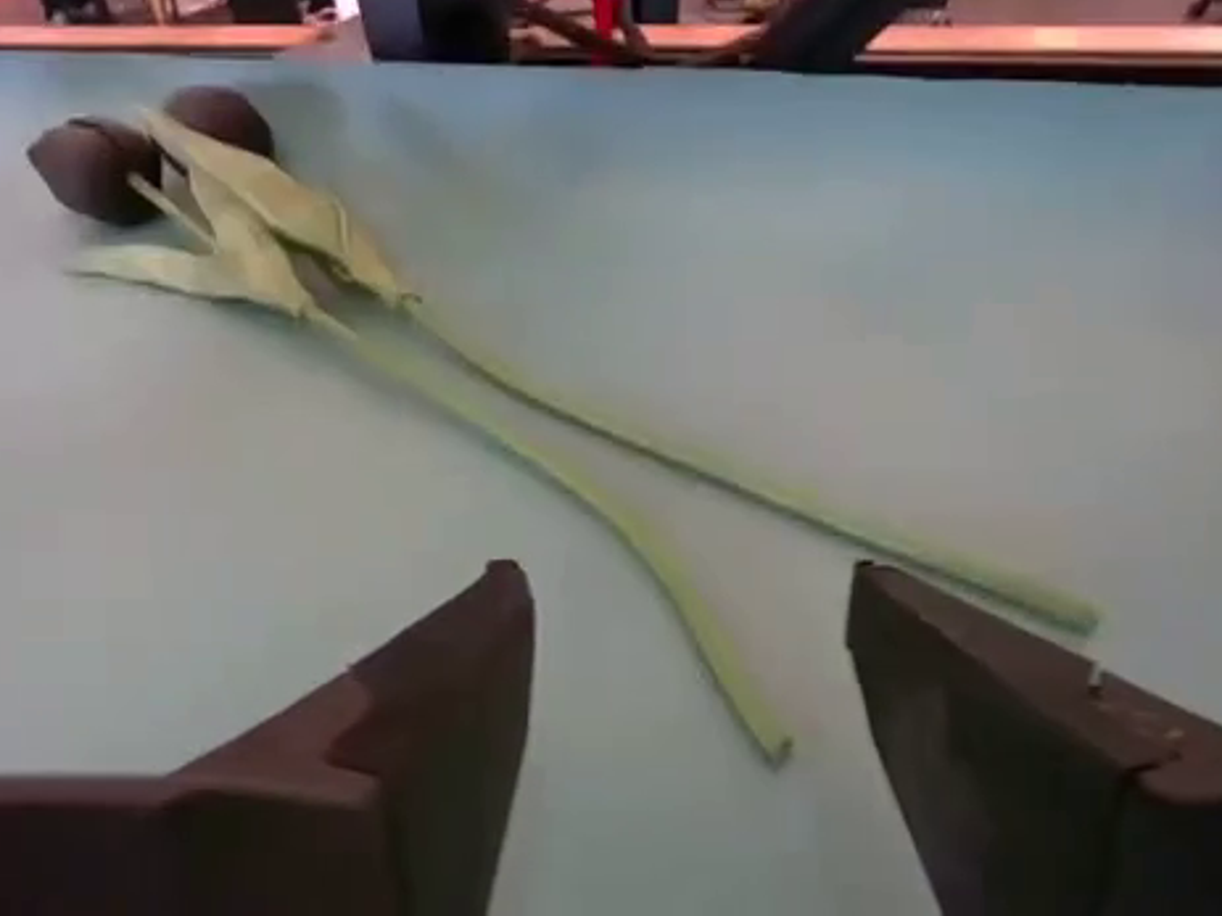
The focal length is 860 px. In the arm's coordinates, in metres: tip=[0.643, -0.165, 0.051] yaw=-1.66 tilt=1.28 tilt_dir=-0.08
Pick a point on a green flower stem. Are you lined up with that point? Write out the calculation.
Green flower stem: pixel (750, 706)
Going straight down, the gripper lands at: (690, 767)
Gap right in the picture ~ 0.010 m
Gap up in the picture ~ 0.010 m
Picture right, in the arm's axes = (cos(yaw), sin(yaw)) = (cos(-1.66), sin(-1.66)) = (-0.089, -0.996)
Picture up, in the arm's axes = (-sin(yaw), cos(yaw)) = (0.996, -0.089)
Move = gap right * picture right + gap up * picture up = 0.010 * (-0.089, -0.996) + 0.010 * (0.996, -0.089) = (0.009, -0.011) m
Goal = tip + move = (0.643, -0.165) + (0.009, -0.011) = (0.652, -0.176) m
Length of the move = sqrt(0.009**2 + (-0.011)**2) = 0.014 m
Lined up (within 0.02 m)? 0.014 < 0.02, so yes
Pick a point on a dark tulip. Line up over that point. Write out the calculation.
Dark tulip: pixel (209, 109)
Going straight down, the gripper lands at: (690, 767)
Gap right in the picture ~ -0.152 m
Gap up in the picture ~ 0.227 m
Picture right, in the arm's axes = (cos(yaw), sin(yaw)) = (cos(-1.66), sin(-1.66)) = (-0.089, -0.996)
Picture up, in the arm's axes = (-sin(yaw), cos(yaw)) = (0.996, -0.089)
Move = gap right * picture right + gap up * picture up = -0.152 * (-0.089, -0.996) + 0.227 * (0.996, -0.089) = (0.240, 0.131) m
Goal = tip + move = (0.643, -0.165) + (0.240, 0.131) = (0.883, -0.034) m
Length of the move = sqrt(0.240**2 + 0.131**2) = 0.273 m
Lined up before moving (within 0.02 m)? 0.273 >= 0.02, so no
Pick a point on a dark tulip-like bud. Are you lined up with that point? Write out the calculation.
Dark tulip-like bud: pixel (88, 154)
Going straight down, the gripper lands at: (690, 767)
Gap right in the picture ~ -0.191 m
Gap up in the picture ~ 0.212 m
Picture right, in the arm's axes = (cos(yaw), sin(yaw)) = (cos(-1.66), sin(-1.66)) = (-0.089, -0.996)
Picture up, in the arm's axes = (-sin(yaw), cos(yaw)) = (0.996, -0.089)
Move = gap right * picture right + gap up * picture up = -0.191 * (-0.089, -0.996) + 0.212 * (0.996, -0.089) = (0.228, 0.171) m
Goal = tip + move = (0.643, -0.165) + (0.228, 0.171) = (0.871, 0.006) m
Length of the move = sqrt(0.228**2 + 0.171**2) = 0.285 m
Lined up (within 0.02 m)? 0.285 >= 0.02, so no
